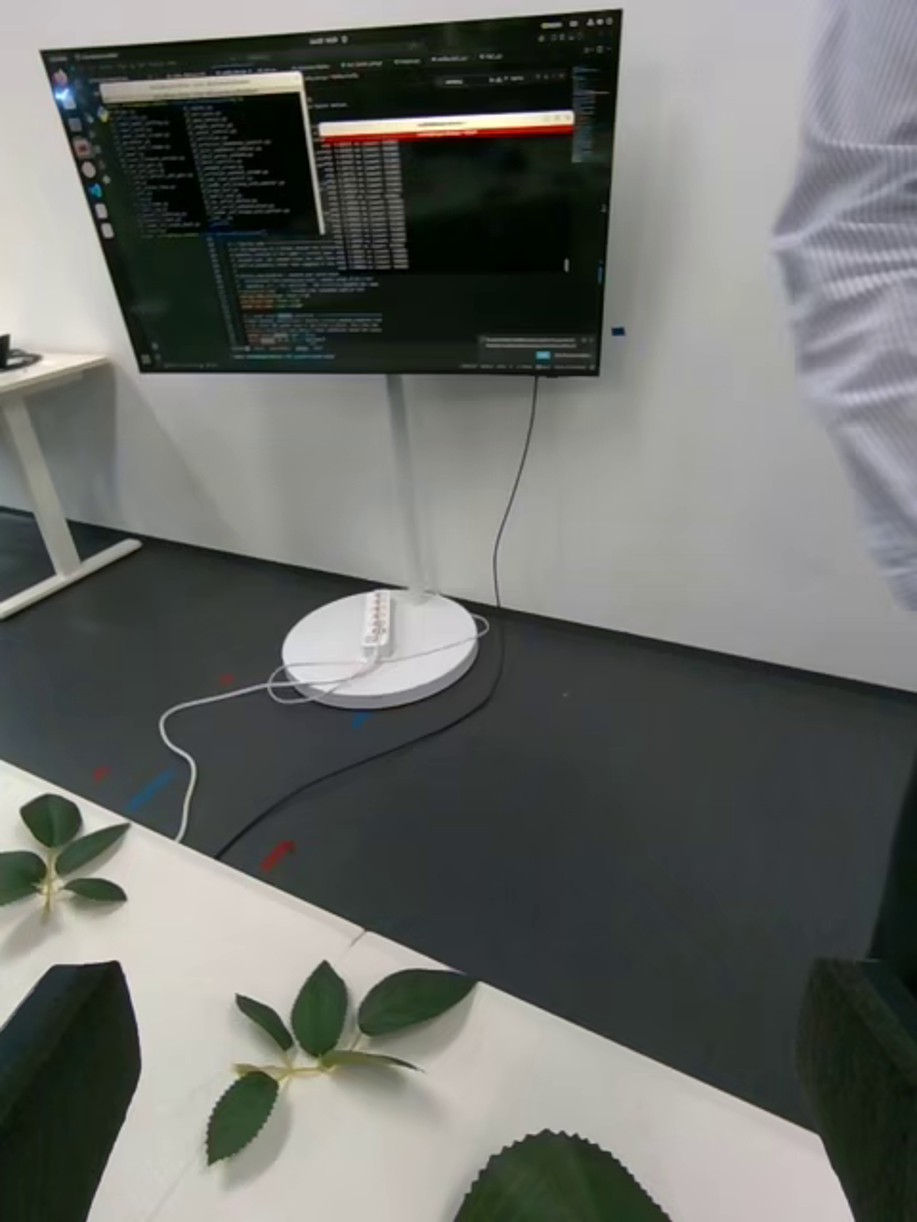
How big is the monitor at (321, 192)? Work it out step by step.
Actual size ≈ 108.3 cm
Edges: (83, 192), (610, 192)
Size in pixels = 610 - 83 = 527 px
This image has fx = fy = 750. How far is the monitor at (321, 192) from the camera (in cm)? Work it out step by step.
Depth = focal length * actual size / size in pixels = 750 * 108.3 / 527 = 154.1 cm
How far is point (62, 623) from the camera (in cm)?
238.2
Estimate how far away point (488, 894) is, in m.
1.385
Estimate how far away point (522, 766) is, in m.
1.678
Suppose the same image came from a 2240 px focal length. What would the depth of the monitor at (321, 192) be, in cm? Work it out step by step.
Depth = focal length * actual size / size in pixels = 2240 * 108.3 / 527 = 460.3 cm
